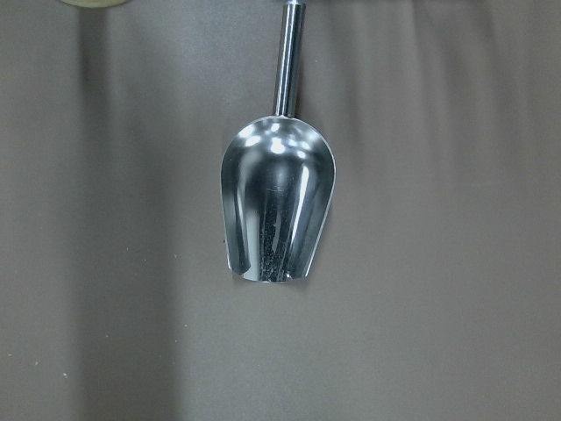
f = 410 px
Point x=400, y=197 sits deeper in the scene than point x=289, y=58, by 0.052 m.
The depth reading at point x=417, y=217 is 0.387 m.
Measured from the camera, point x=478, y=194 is 0.392 m away.
